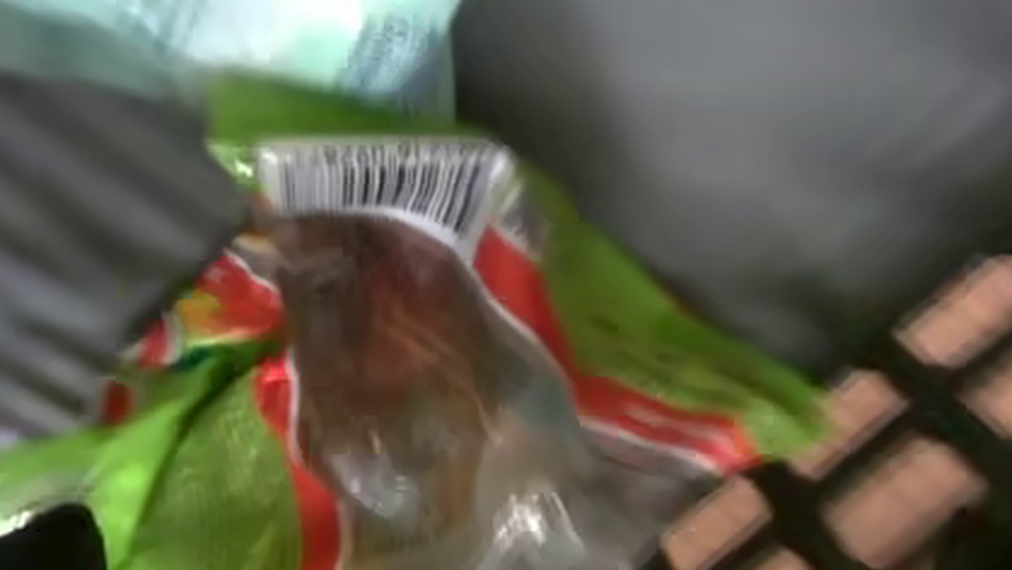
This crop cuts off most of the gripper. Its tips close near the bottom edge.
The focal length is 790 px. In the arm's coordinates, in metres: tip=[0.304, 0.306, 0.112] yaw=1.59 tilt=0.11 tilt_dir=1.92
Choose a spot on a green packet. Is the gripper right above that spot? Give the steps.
Green packet: pixel (515, 346)
Going straight down, the gripper lands at: (472, 335)
Offset right in the picture ≈ 0.008 m
Offset up in the picture ≈ -0.001 m
Picture right, in the arm's axes = (cos(yaw), sin(yaw)) = (cos(1.59), sin(1.59)) = (-0.019, 1.000)
Picture up, in the arm's axes = (-sin(yaw), cos(yaw)) = (-1.000, -0.019)
Move = offset right × picture right + offset up × picture up = 0.008 × (-0.019, 1.000) + (-0.001) × (-1.000, -0.019) = (0.001, 0.008) m
Goal = tip + move = (0.304, 0.306) + (0.001, 0.008) = (0.305, 0.314) m
Length of the move = √(0.001² + 0.008²) = 0.008 m
Lined up (within 0.02 m)? 0.008 < 0.02, so yes
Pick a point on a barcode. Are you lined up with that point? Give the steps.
Barcode: pixel (423, 177)
Going straight down, the gripper lands at: (472, 335)
Offset right in the picture ≈ -0.007 m
Offset up in the picture ≈ 0.029 m
Picture right, in the arm's axes = (cos(yaw), sin(yaw)) = (cos(1.59), sin(1.59)) = (-0.019, 1.000)
Picture up, in the arm's axes = (-sin(yaw), cos(yaw)) = (-1.000, -0.019)
Move = offset right × picture right + offset up × picture up = -0.007 × (-0.019, 1.000) + 0.029 × (-1.000, -0.019) = (-0.029, -0.008) m
Goal = tip + move = (0.304, 0.306) + (-0.029, -0.008) = (0.275, 0.298) m
Length of the move = √((-0.029)² + (-0.008)²) = 0.030 m
Lined up (within 0.02 m)? 0.030 ≥ 0.02, so no
